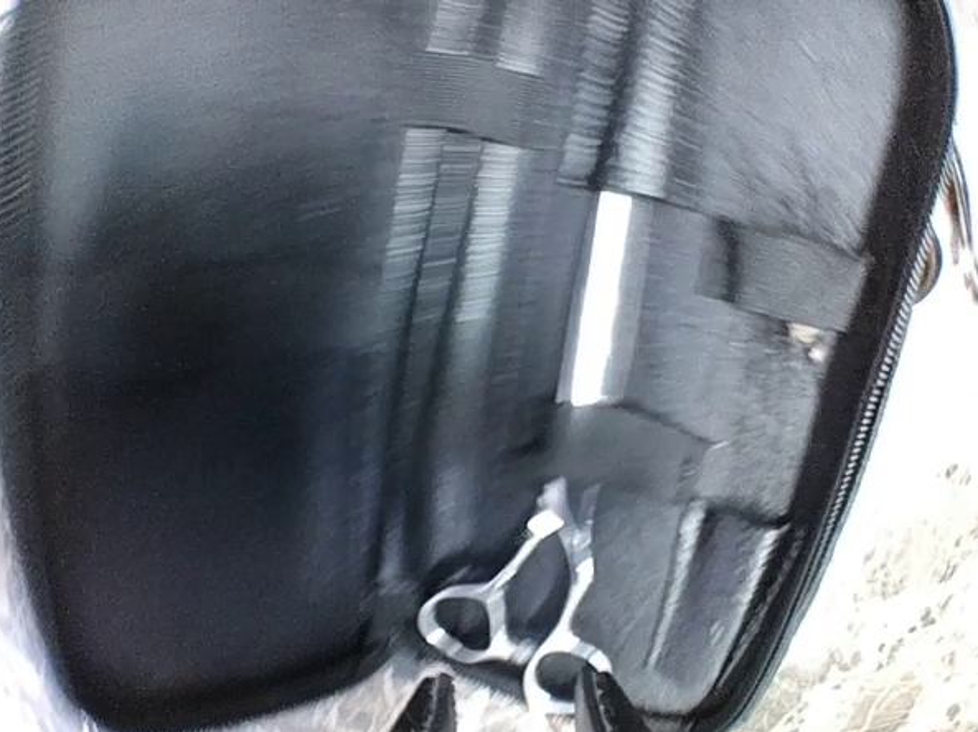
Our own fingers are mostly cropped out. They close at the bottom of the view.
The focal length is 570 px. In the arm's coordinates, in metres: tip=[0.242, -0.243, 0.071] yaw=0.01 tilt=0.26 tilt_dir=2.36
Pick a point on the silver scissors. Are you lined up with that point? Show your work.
Silver scissors: at (553, 520)
Spot straight below the gripper: (551, 564)
Gap right in the image ≈ 0.000 m
Gap up in the image ≈ 0.013 m
Image right, in the arm's axes = (cos(yaw), sin(yaw)) = (cos(0.01), sin(0.01)) = (1.000, 0.010)
Image up, in the arm's axes = (-sin(yaw), cos(yaw)) = (-0.010, 1.000)
Move = gap right * image right + gap up * image up = 0.000 * (1.000, 0.010) + 0.013 * (-0.010, 1.000) = (0.000, 0.013) m
Target = tip + move = (0.242, -0.243) + (0.000, 0.013) = (0.242, -0.230) m
Length of the move = sqrt(0.000^2 + 0.013^2) = 0.013 m
Lined up (within 0.02 m)? 0.013 < 0.02, so yes
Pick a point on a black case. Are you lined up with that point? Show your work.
Black case: at (292, 226)
Spot straight below the gripper: (551, 564)
Gap right in the image ≈ -0.048 m
Gap up in the image ≈ 0.083 m
Image right, in the arm's axes = (cos(yaw), sin(yaw)) = (cos(0.01), sin(0.01)) = (1.000, 0.010)
Image up, in the arm's axes = (-sin(yaw), cos(yaw)) = (-0.010, 1.000)
Move = gap right * image right + gap up * image up = -0.048 * (1.000, 0.010) + 0.083 * (-0.010, 1.000) = (-0.049, 0.083) m
Target = tip + move = (0.242, -0.243) + (-0.049, 0.083) = (0.193, -0.160) m
Length of the move = sqrt((-0.049)^2 + 0.083^2) = 0.096 m
Lined up (within 0.02 m)? 0.096 >= 0.02, so no
